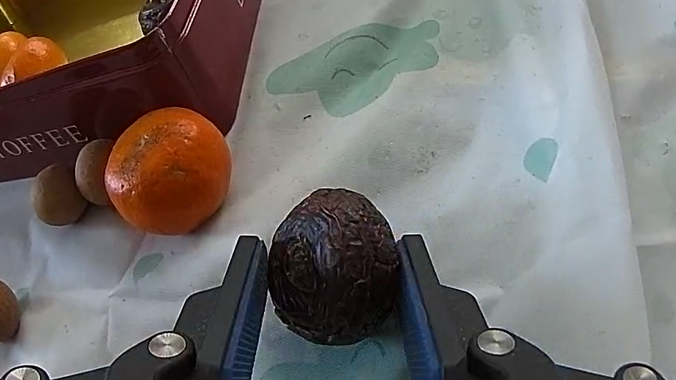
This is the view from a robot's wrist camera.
Input: Of the tangerine at column 170, row 165 or the black fruit at column 334, row 255, which would a right-moving sweep hit last?
1. the tangerine 2. the black fruit
Output: 2
Input: If the image is revealed gradually from the bottom up, which of the black fruit at column 334, row 255 or the tangerine at column 170, row 165 appears last?
1. the black fruit 2. the tangerine
Output: 2
Input: If a horizontal line swept up the image from its bottom edge, which would it touch first, the black fruit at column 334, row 255 or the tangerine at column 170, row 165?
1. the black fruit 2. the tangerine
Output: 1
Input: If a tool must reach the black fruit at column 334, row 255 from the side facing the tangerine at column 170, row 165, is that left or right, from the camera's view?
1. left 2. right
Output: 1
